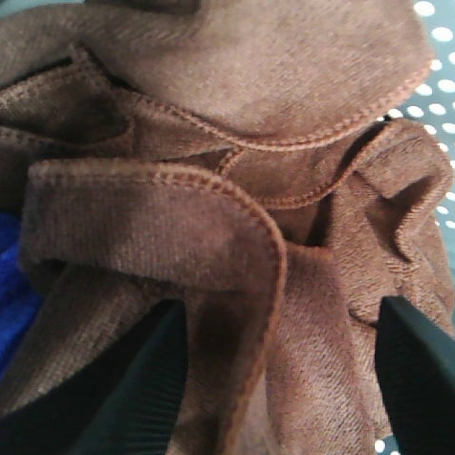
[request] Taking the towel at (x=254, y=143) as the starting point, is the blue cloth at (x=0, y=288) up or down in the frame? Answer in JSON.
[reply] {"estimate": "down"}
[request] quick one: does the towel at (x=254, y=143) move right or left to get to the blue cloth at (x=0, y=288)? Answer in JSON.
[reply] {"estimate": "left"}
